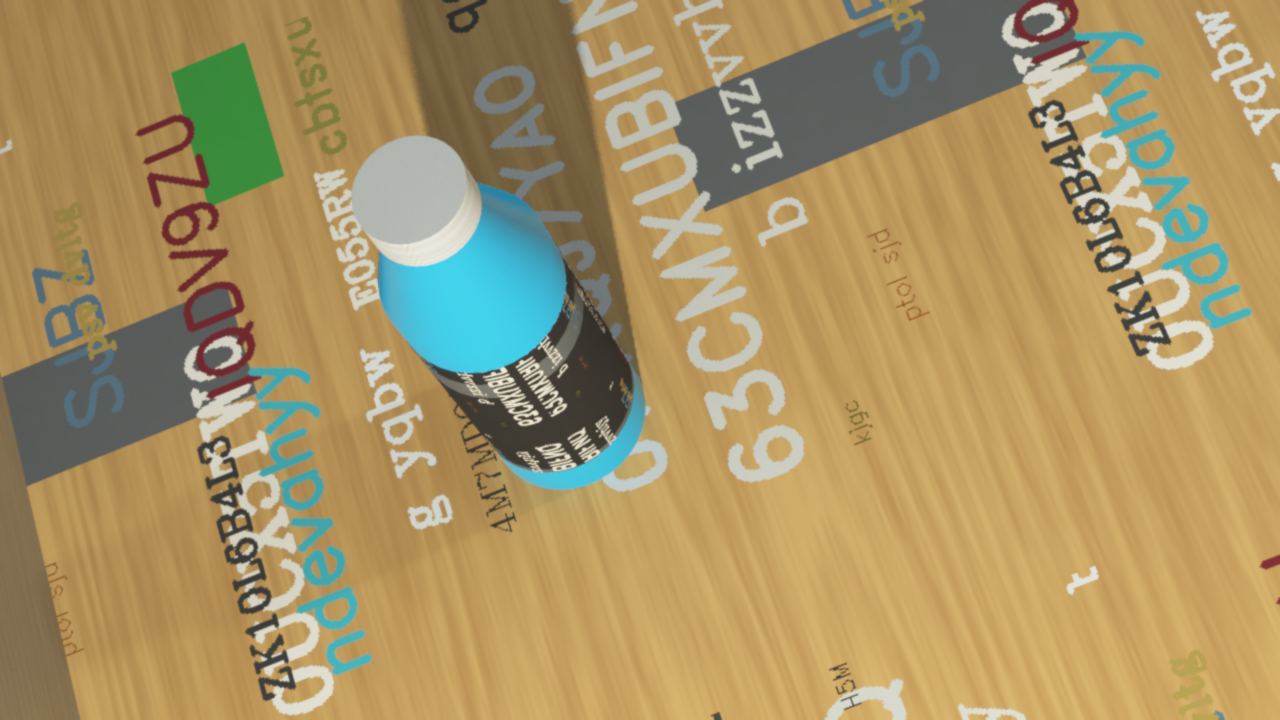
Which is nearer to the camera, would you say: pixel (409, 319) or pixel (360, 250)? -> pixel (409, 319)
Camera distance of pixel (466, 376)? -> 71.8 centimeters
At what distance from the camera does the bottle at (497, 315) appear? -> 69.4 centimeters
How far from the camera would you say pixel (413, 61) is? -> 86.7 centimeters
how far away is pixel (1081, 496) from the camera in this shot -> 75.9 centimeters
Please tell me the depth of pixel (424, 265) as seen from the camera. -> 67.4 centimeters
